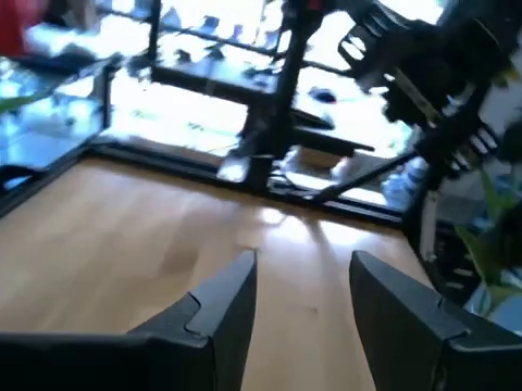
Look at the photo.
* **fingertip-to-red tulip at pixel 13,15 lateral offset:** left: 7.7 inches
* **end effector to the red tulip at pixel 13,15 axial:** 7.1 inches
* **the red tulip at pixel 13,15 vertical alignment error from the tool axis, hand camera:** up: 3.7 inches
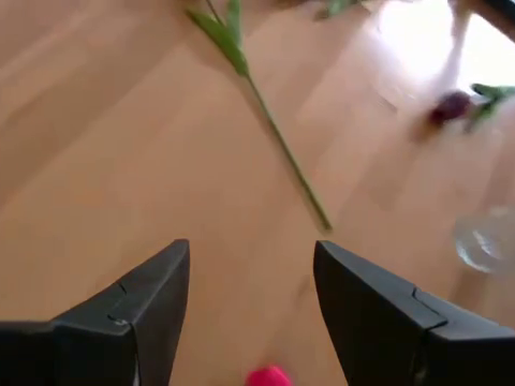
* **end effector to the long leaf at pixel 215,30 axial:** 12.4 inches
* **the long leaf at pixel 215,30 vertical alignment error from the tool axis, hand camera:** up: 3.8 inches
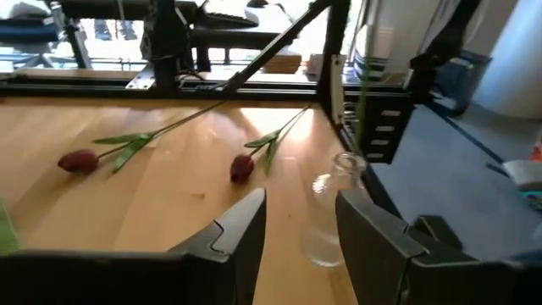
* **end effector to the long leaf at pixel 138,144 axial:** 13.5 inches
